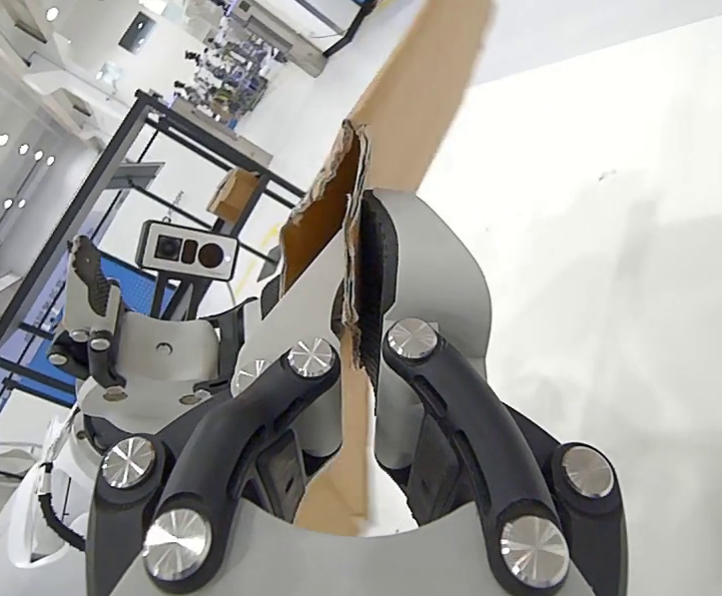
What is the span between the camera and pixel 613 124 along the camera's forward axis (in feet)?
1.124

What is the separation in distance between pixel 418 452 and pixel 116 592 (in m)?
0.049

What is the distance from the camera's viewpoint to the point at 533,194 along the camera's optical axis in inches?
15.39

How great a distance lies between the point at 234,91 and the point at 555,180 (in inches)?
203.22

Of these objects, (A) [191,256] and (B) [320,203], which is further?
(A) [191,256]

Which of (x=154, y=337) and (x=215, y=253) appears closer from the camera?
(x=154, y=337)

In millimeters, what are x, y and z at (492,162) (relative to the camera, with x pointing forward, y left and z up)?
(458, -125, 132)

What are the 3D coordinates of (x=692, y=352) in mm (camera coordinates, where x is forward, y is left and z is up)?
(242, -168, -30)

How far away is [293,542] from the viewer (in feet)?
0.219

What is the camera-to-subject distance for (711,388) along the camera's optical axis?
0.751 ft

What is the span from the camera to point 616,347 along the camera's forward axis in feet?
0.920

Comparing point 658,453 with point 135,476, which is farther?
point 658,453

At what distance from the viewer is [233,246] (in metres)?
0.342

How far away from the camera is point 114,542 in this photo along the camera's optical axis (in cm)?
7.0

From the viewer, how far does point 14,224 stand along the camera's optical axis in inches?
222.00

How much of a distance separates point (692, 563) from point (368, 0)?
4.190 meters
